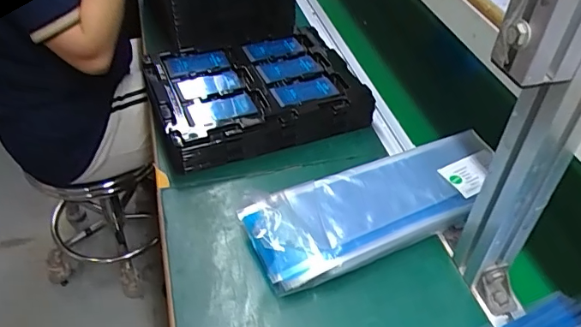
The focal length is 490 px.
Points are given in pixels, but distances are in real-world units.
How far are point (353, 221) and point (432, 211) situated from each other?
0.09 m

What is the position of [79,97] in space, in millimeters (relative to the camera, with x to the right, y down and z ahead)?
(-361, -114, 844)

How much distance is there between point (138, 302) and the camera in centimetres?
123.6

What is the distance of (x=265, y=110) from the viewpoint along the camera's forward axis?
0.62 meters

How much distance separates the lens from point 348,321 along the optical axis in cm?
47.8

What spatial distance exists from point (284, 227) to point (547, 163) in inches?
9.50

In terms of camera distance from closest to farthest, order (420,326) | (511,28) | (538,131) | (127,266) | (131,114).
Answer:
(511,28), (538,131), (420,326), (131,114), (127,266)

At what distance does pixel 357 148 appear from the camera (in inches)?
26.37

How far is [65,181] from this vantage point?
986 mm

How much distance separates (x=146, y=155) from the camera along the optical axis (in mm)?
1055

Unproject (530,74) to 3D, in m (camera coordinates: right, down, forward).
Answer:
(0.156, -0.058, 0.321)

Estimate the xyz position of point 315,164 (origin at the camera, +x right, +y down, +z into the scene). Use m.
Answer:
(0.033, 0.002, 0.641)

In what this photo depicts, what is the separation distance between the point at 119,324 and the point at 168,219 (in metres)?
0.82

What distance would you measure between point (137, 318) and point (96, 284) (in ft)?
0.46

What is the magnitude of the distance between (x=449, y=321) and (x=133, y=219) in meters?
1.04

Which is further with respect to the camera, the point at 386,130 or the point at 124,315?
the point at 124,315

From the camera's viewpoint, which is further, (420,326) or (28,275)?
(28,275)

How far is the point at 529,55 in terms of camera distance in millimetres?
315

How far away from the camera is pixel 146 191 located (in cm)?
141.6

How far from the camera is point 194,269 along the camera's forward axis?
1.677ft

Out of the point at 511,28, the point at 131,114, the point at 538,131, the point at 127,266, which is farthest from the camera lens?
the point at 127,266

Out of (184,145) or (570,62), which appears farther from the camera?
(184,145)

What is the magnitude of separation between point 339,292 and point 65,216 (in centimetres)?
110.5
